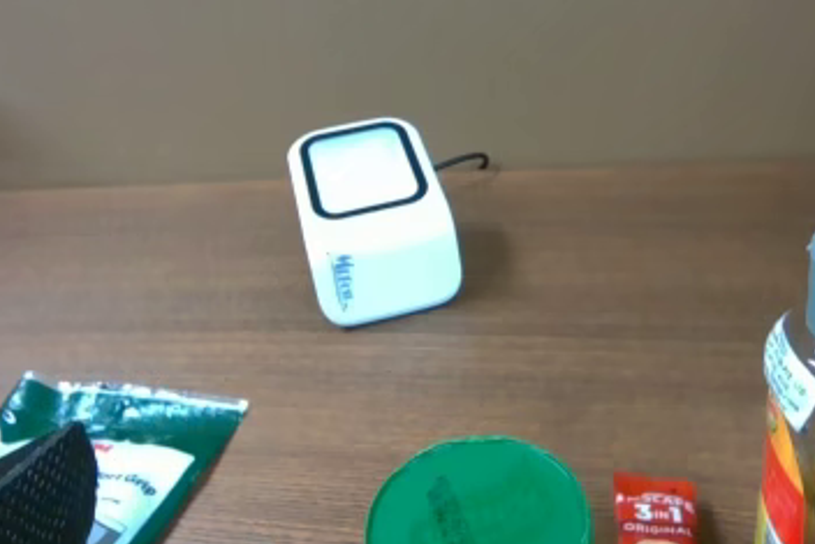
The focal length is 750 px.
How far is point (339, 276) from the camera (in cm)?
43.7
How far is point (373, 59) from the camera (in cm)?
62.1
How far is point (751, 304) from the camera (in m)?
0.429
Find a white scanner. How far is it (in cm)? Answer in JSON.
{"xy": [369, 195], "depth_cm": 45.7}
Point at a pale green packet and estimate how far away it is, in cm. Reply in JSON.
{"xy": [158, 429], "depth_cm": 38.4}
